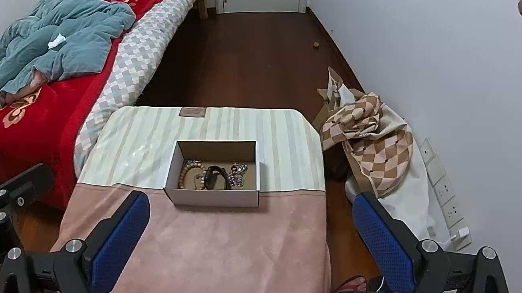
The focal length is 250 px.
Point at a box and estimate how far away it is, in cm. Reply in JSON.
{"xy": [222, 153], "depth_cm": 54.5}
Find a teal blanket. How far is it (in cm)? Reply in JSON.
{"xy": [89, 24], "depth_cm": 92.5}
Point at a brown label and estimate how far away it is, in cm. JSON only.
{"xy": [187, 112], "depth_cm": 68.3}
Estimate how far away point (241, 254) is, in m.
0.414
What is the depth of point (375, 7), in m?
1.076
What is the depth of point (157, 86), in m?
1.535
